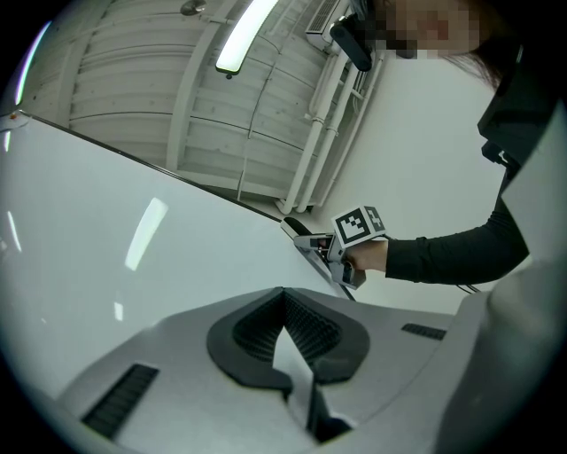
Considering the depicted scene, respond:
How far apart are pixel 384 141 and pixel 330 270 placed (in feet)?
4.792

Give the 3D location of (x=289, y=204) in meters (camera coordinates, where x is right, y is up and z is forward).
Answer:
(0.073, 0.212, 1.395)

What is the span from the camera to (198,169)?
1245mm

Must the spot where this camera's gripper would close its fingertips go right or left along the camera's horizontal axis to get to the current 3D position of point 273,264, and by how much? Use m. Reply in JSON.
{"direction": "left", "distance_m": 0.024}

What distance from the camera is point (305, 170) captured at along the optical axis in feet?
4.084

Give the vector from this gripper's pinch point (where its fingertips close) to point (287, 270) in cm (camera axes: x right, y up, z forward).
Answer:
(0.2, -3.4, 13.3)

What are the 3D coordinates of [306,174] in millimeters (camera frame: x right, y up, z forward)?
(303, 616, 1565)

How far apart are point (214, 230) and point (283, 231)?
19.6 centimetres

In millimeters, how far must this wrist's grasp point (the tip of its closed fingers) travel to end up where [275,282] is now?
101

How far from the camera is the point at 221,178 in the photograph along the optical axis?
3.965ft

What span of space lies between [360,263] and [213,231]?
29.2 cm

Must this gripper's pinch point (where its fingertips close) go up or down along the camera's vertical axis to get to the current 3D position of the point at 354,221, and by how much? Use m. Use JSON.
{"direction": "up", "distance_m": 0.059}

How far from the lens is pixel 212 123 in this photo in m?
1.047

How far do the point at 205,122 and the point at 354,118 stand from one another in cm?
160.1

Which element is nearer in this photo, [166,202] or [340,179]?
[166,202]

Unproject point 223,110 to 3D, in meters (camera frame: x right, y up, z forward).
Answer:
(-0.575, 1.122, 1.011)

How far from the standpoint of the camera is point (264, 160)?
4.792ft

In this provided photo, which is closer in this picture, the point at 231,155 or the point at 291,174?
the point at 231,155

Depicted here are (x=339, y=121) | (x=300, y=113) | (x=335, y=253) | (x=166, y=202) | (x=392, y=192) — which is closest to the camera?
(x=166, y=202)

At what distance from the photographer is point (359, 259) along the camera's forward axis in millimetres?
250

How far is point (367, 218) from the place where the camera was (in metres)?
0.213

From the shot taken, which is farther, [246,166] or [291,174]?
[291,174]

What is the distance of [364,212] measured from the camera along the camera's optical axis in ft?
0.712

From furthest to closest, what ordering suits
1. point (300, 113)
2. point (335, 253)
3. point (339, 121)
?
1. point (300, 113)
2. point (339, 121)
3. point (335, 253)

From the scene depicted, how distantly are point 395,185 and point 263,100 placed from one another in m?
1.504

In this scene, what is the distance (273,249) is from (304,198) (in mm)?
1245

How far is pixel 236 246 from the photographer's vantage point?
0.216 metres
